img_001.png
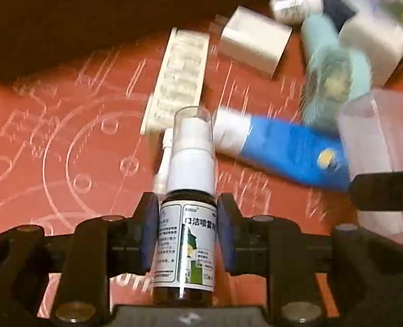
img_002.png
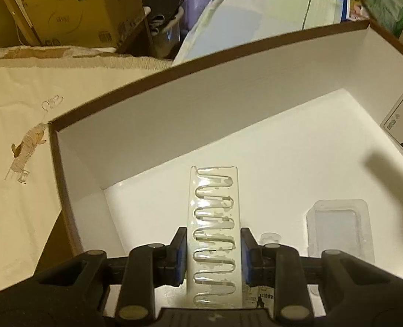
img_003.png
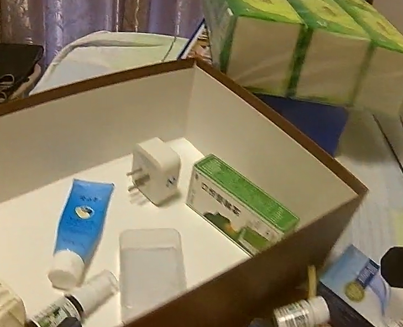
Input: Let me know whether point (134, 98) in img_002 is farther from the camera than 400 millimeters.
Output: no
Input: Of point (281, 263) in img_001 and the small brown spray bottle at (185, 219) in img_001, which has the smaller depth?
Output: point (281, 263) in img_001
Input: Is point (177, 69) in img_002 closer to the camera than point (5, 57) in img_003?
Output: yes
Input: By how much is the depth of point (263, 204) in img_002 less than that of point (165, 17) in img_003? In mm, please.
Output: 1265 millimeters
